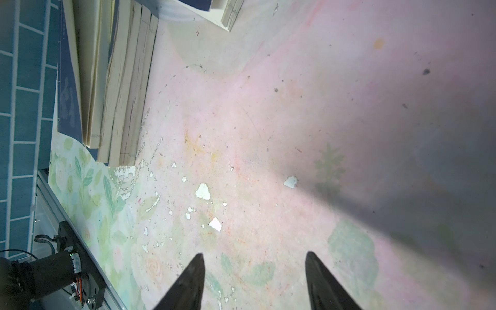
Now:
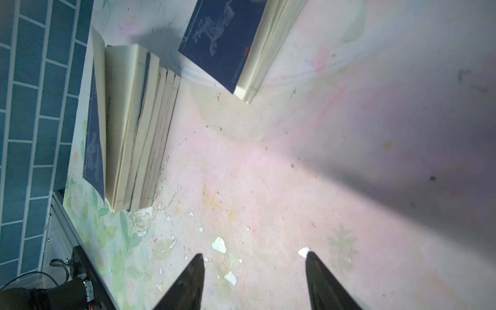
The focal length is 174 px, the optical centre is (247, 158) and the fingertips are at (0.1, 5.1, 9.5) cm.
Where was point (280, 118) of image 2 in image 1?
[263, 40]
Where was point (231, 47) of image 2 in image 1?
out of view
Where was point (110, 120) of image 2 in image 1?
[82, 55]
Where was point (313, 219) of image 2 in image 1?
[299, 144]
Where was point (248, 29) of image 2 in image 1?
out of view
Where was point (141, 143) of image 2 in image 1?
[116, 87]
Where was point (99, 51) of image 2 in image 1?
out of view
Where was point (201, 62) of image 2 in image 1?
out of view
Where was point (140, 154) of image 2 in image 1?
[116, 101]
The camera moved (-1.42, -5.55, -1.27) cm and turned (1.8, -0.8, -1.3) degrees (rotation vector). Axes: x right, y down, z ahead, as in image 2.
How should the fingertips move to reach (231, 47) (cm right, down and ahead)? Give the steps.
Match in image 1: out of view, so can't triangulate
Depth ~ 17.8 cm
Right of the camera ~ -1.7 cm
Down from the camera ~ -10.6 cm
Offset = (right, down, depth) - fingertips = (-1.7, -10.6, 17.8) - (0.1, 5.1, 9.5) = (-1.8, -15.7, 8.3) cm
If I closed now, would that point be between the fingertips? no
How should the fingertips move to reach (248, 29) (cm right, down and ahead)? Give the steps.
Match in image 1: out of view, so can't triangulate
Depth ~ 16.8 cm
Right of the camera ~ 0.0 cm
Down from the camera ~ -11.5 cm
Offset = (right, down, depth) - fingertips = (0.0, -11.5, 16.8) - (0.1, 5.1, 9.5) = (-0.1, -16.6, 7.3) cm
If I closed now, would that point be between the fingertips? no
